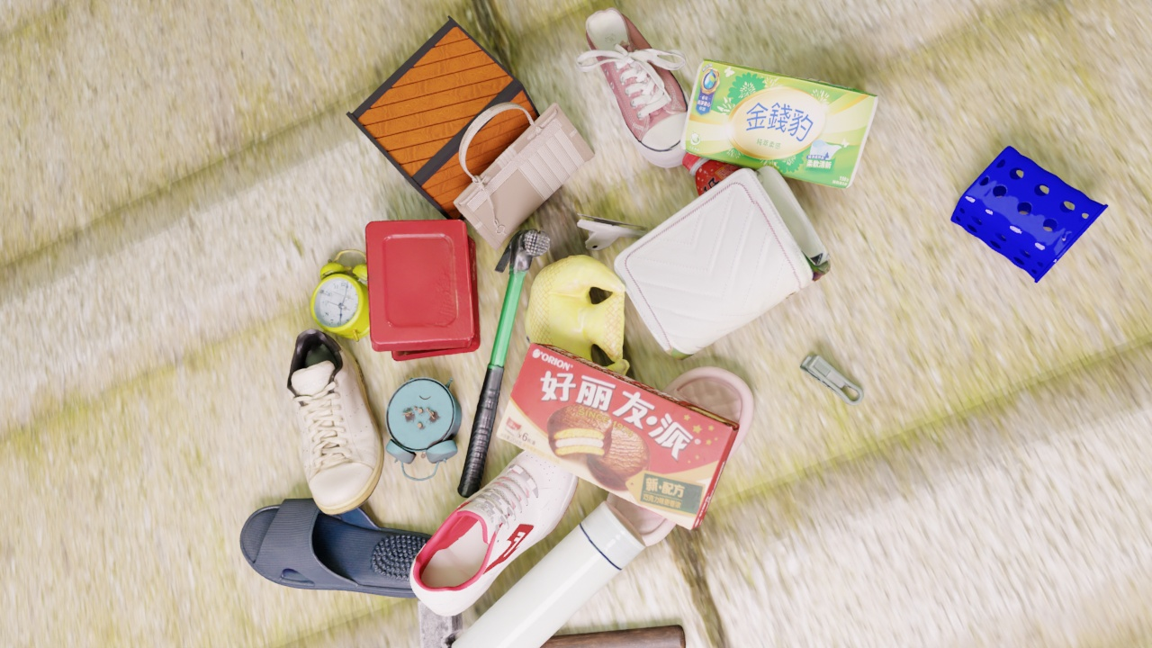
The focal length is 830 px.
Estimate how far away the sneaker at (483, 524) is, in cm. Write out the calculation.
Edge pixels: (419, 601), (562, 468)
Real span parallel to the image plane ≈ 21.3 cm
Span in the image = √((562 − 419)² + (601 − 468)²) = 195 px
Depth = focal length × real span ÷ span in the image = 830 × 21.3 ÷ 195 = 90.7 cm
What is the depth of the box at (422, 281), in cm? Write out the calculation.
Edge pixels: (422, 220), (422, 358)
Real span parallel to the image plane ≈ 16.7 cm
Span in the image = 358 − 220 = 138 px
Depth = focal length × real span ÷ span in the image = 830 × 16.7 ÷ 138 = 100.4 cm
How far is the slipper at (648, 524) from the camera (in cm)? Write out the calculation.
Edge pixels: (732, 372), (641, 541)
Real span parallel to the image plane ≈ 21.3 cm
Span in the image = √((732 − 641)² + (541 − 372)²) = 192 px
Depth = focal length × real span ÷ span in the image = 830 × 21.3 ÷ 192 = 92.1 cm
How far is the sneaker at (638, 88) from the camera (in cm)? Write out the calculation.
Edge pixels: (587, 19), (684, 154)
Real span parallel to the image plane ≈ 20.5 cm
Span in the image = √((684 − 587)² + (154 − 19)²) = 166 px
Depth = focal length × real span ÷ span in the image = 830 × 20.5 ÷ 166 = 102.5 cm
